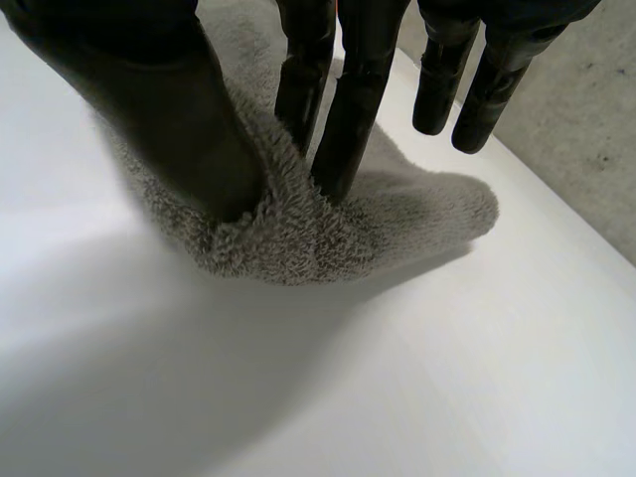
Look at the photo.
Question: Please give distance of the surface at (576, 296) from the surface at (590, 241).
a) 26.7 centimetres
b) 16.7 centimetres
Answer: b)

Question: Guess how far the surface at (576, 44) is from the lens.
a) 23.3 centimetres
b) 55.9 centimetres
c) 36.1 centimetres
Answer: b)

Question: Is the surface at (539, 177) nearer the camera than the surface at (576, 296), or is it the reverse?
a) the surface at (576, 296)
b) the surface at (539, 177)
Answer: a)

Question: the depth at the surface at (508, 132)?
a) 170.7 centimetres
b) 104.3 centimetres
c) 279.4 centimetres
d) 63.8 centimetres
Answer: d)

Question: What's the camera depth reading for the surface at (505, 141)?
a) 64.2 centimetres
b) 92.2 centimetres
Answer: a)

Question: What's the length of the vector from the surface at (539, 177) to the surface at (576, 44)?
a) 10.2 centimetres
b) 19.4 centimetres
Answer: b)

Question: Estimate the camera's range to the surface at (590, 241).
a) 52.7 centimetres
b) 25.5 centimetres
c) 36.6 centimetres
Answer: a)

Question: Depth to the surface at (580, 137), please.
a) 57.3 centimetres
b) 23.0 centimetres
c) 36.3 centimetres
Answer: a)

